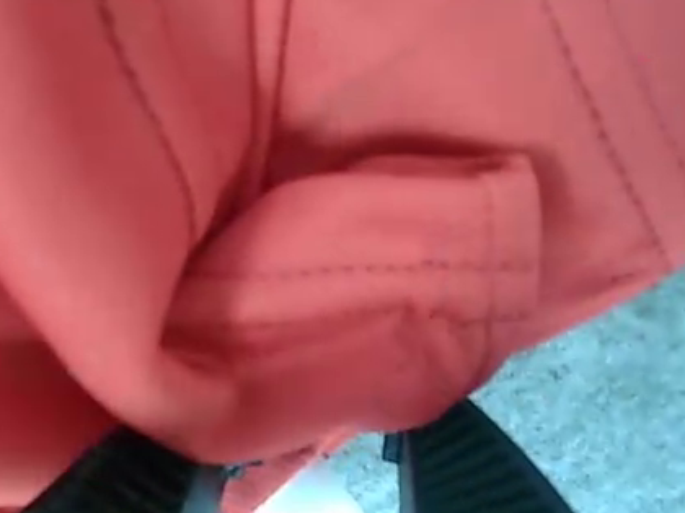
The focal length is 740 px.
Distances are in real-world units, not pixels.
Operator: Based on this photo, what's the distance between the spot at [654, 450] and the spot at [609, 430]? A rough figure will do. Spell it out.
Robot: eleven millimetres
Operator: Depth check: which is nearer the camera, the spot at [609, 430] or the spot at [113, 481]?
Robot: the spot at [113, 481]
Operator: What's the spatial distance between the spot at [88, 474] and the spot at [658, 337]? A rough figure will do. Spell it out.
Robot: ninety-two millimetres
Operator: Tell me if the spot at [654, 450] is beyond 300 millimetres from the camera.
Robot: no
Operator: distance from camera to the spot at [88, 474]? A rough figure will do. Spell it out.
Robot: ninety-seven millimetres
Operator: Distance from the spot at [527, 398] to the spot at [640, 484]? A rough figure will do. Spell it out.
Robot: thirty-four millimetres
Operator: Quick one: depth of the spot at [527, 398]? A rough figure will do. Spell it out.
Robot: one hundred thirty millimetres
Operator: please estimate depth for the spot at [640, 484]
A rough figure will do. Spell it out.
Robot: one hundred forty-three millimetres
